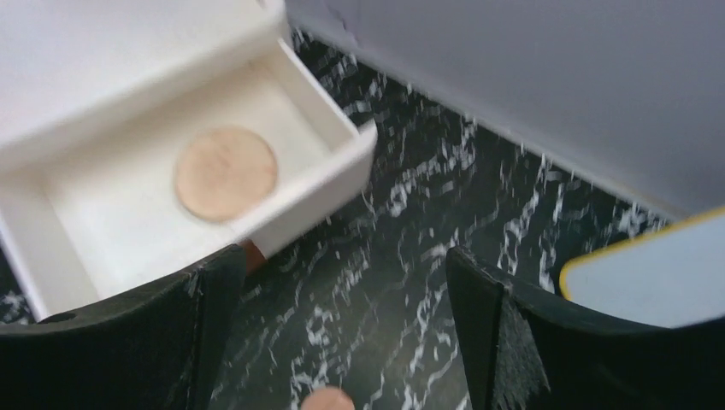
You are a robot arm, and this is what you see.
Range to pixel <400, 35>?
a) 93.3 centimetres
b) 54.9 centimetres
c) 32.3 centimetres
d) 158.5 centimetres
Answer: b
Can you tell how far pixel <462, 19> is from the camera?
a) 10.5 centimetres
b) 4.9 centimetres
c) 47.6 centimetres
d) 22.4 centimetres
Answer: c
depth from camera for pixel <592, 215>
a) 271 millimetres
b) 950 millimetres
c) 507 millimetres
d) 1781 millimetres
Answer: c
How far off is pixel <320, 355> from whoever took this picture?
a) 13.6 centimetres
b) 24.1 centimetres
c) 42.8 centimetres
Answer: c
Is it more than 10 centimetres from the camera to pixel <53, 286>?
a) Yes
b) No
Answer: a
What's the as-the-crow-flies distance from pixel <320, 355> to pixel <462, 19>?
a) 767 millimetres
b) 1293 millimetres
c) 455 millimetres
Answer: c
